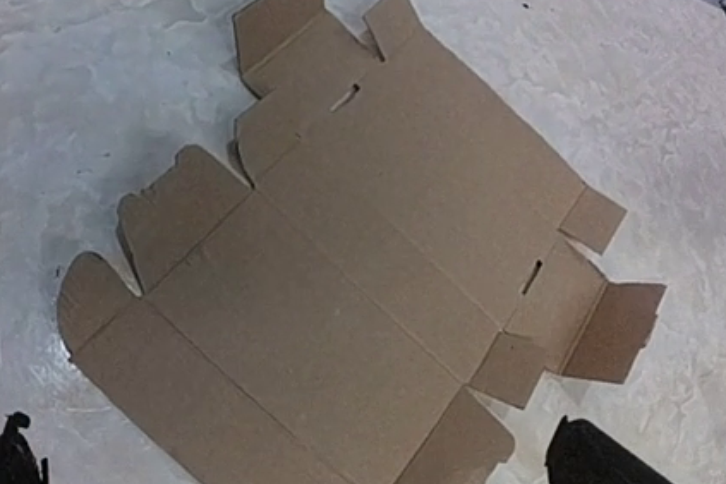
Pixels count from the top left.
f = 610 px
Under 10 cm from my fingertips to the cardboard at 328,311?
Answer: No
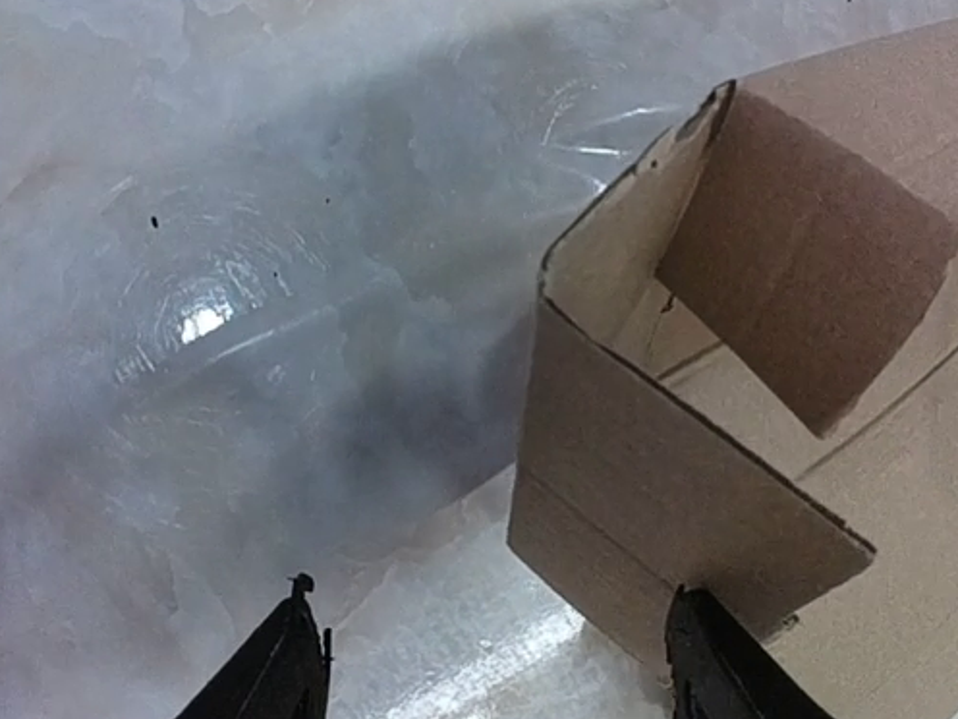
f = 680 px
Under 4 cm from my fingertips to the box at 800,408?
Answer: No
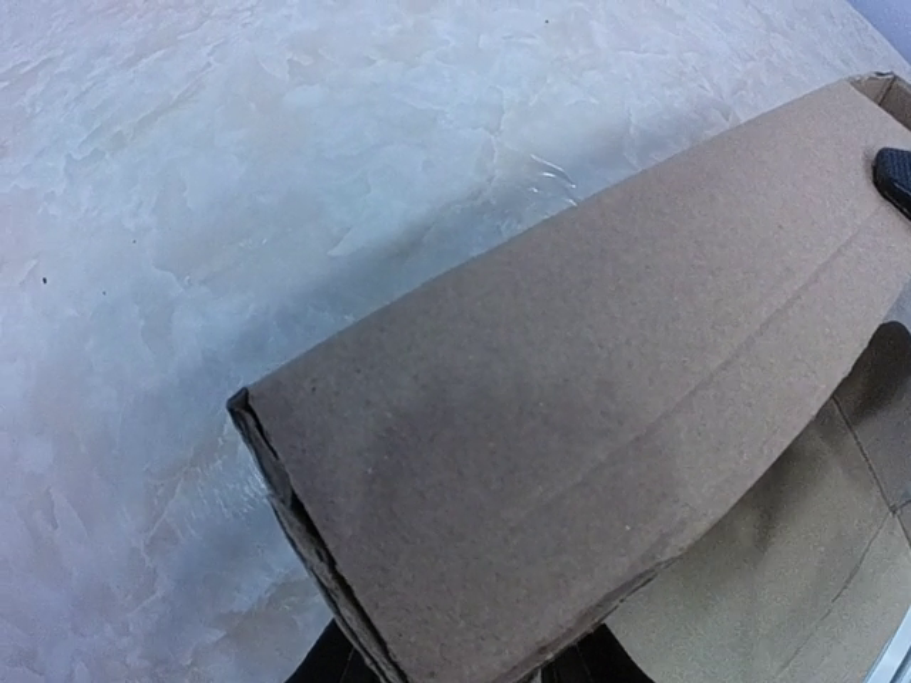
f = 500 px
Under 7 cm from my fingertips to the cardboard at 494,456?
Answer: Yes
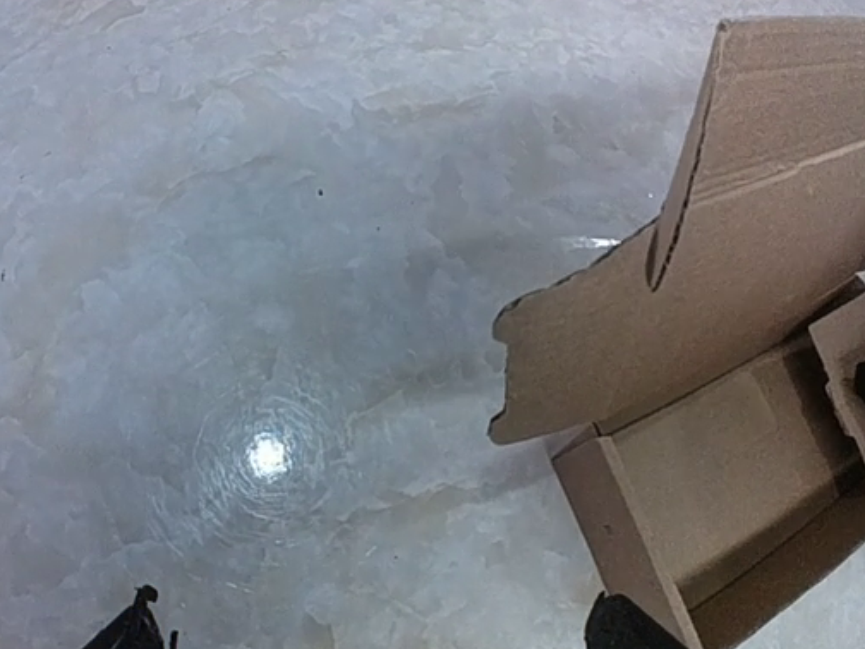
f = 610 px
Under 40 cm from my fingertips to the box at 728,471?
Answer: Yes
